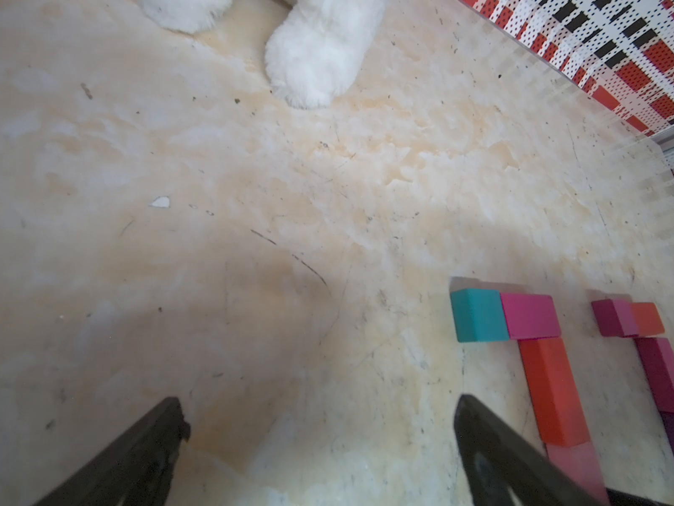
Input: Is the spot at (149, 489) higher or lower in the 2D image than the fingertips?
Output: The spot at (149, 489) is lower in the 2D image.
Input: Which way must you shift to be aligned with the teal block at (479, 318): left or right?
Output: For alignment with the teal block at (479, 318), the direction of travel is right.
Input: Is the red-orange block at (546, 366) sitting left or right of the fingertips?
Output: In the photo, the red-orange block at (546, 366) is found to the right of the gripper.
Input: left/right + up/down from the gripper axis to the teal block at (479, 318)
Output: The alignment correction needed for the teal block at (479, 318) in the gripper's own frame is 98 millimeters right and 24 millimeters down.
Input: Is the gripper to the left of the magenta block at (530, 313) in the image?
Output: Yes
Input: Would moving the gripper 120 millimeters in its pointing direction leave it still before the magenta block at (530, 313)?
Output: No
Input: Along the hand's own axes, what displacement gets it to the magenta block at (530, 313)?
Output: The TCP reaches the magenta block at (530, 313) after a tool-frame translation of 146 millimeters right, 36 millimeters down and 93 millimeters forward.
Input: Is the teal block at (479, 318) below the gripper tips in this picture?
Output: No.
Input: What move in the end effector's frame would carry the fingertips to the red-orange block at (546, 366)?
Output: The hand-frame displacement from the fingertips to the red-orange block at (546, 366) is 151 millimeters right, 60 millimeters down and 72 millimeters forward.
